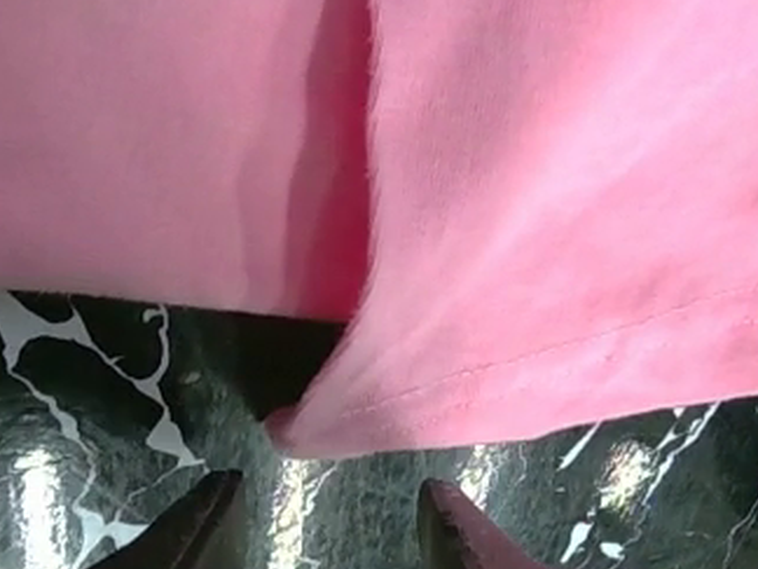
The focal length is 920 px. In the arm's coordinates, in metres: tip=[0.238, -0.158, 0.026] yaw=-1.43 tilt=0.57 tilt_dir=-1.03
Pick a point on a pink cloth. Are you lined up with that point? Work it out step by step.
Pink cloth: at (628, 111)
Where the gripper would land: (279, 436)
Gap right in the image ≈ 0.052 m
Gap up in the image ≈ 0.055 m
Image right, in the arm's axes = (cos(yaw), sin(yaw)) = (cos(-1.43), sin(-1.43)) = (0.140, -0.990)
Image up, in the arm's axes = (-sin(yaw), cos(yaw)) = (0.990, 0.140)
Move = gap right × image right + gap up × image up = 0.052 × (0.140, -0.990) + 0.055 × (0.990, 0.140) = (0.062, -0.044) m
Goal = tip + move = (0.238, -0.158) + (0.062, -0.044) = (0.300, -0.202) m
Length of the move = √(0.062² + (-0.044)²) = 0.076 m
Lined up (within 0.02 m)? 0.076 ≥ 0.02, so no
